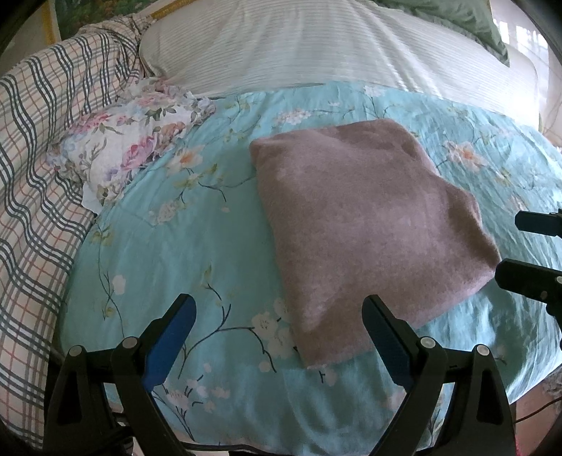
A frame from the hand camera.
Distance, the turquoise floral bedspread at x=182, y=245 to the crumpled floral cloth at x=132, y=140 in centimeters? Approximately 30 cm.
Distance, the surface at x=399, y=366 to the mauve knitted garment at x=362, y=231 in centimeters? Approximately 14 cm.
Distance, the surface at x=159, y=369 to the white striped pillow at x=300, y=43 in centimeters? Approximately 65 cm.
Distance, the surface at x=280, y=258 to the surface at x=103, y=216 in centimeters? Approximately 36 cm.
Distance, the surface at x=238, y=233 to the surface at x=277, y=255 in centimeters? Approximately 7 cm.
